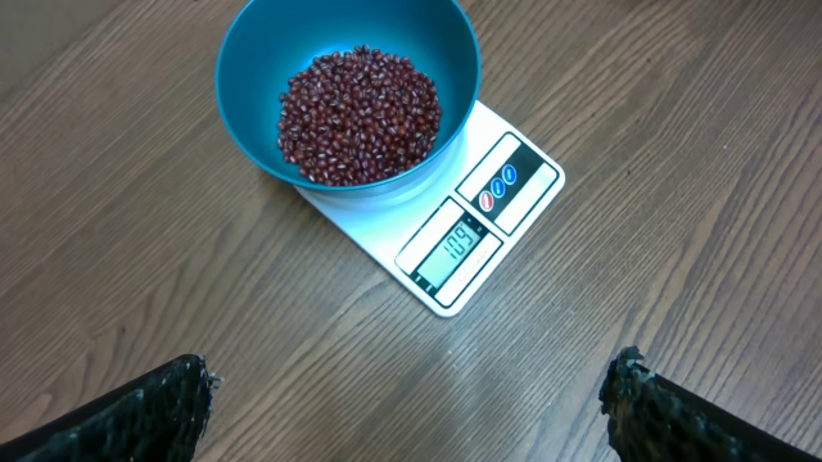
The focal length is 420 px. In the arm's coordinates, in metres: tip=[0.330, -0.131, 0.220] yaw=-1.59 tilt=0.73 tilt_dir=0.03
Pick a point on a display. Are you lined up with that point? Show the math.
Display: pixel (460, 239)
Where the gripper would land if it went straight down: (423, 359)
Offset right in the picture: about 0.028 m
Offset up in the picture: about 0.088 m
Picture right, in the arm's axes = (cos(yaw), sin(yaw)) = (cos(-1.59), sin(-1.59)) = (-0.019, -1.000)
Picture up, in the arm's axes = (-sin(yaw), cos(yaw)) = (1.000, -0.019)
Move = offset right * picture right + offset up * picture up = 0.028 * (-0.019, -1.000) + 0.088 * (1.000, -0.019) = (0.087, -0.030) m
New position = tip + move = (0.330, -0.131) + (0.087, -0.030) = (0.417, -0.161) m
Distance to move = sqrt(0.087^2 + (-0.030)^2) = 0.092 m
Lined up (within 0.02 m)? 0.092 >= 0.02, so no
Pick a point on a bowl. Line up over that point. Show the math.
Bowl: pixel (284, 32)
Where the gripper would land if it went straight down: (423, 359)
Offset right in the picture: about -0.099 m
Offset up in the picture: about 0.228 m
Picture right, in the arm's axes = (cos(yaw), sin(yaw)) = (cos(-1.59), sin(-1.59)) = (-0.019, -1.000)
Picture up, in the arm's axes = (-sin(yaw), cos(yaw)) = (1.000, -0.019)
Move = offset right * picture right + offset up * picture up = -0.099 * (-0.019, -1.000) + 0.228 * (1.000, -0.019) = (0.230, 0.095) m
New position = tip + move = (0.330, -0.131) + (0.230, 0.095) = (0.560, -0.036) m
Distance to move = sqrt(0.230^2 + 0.095^2) = 0.249 m
Already lined up (within 0.02 m)? 0.249 >= 0.02, so no
